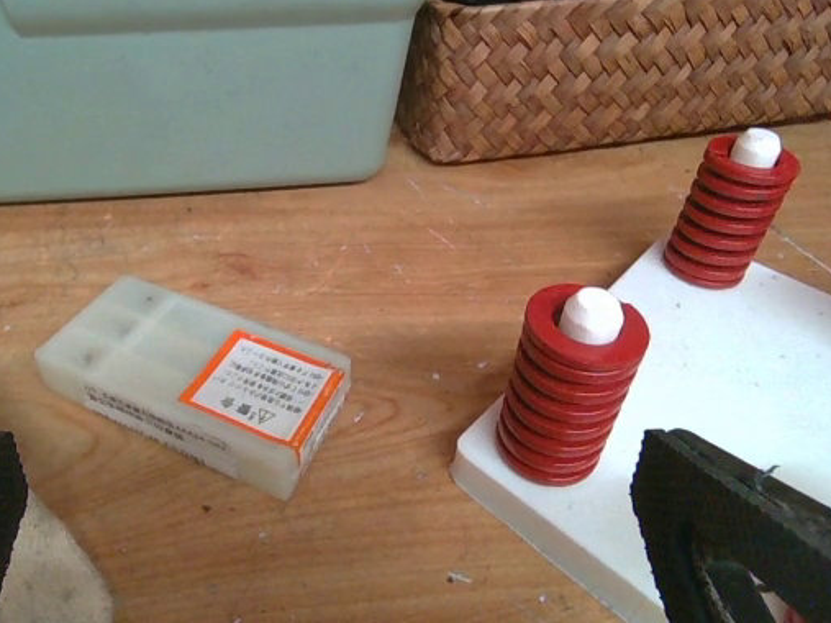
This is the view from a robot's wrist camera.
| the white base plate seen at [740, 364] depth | 215mm |
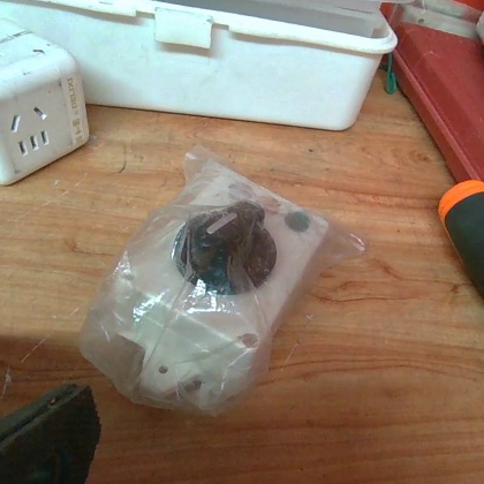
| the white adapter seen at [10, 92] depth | 201mm |
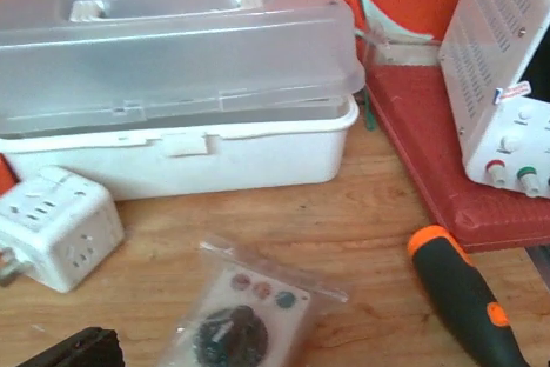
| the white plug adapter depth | 276mm |
